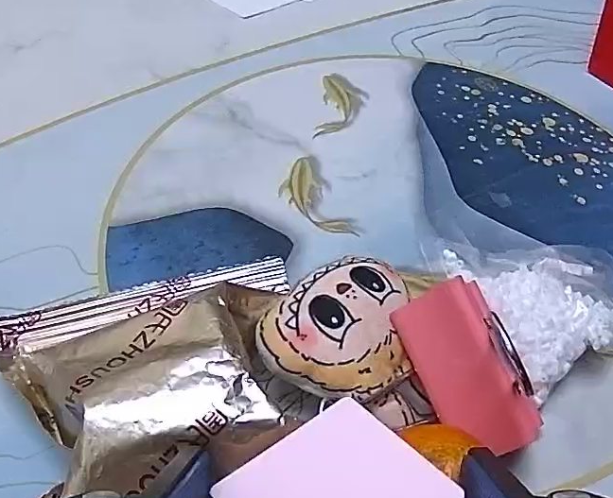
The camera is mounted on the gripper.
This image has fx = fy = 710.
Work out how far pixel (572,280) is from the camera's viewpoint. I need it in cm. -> 22.5 centimeters.
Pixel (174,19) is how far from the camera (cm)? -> 39.5 centimeters.
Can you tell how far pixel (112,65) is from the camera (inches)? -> 14.1 inches.
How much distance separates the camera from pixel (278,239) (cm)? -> 27.0 centimeters.
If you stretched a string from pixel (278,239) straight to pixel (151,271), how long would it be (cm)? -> 4.9 centimeters.
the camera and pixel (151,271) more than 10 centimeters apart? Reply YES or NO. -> YES.
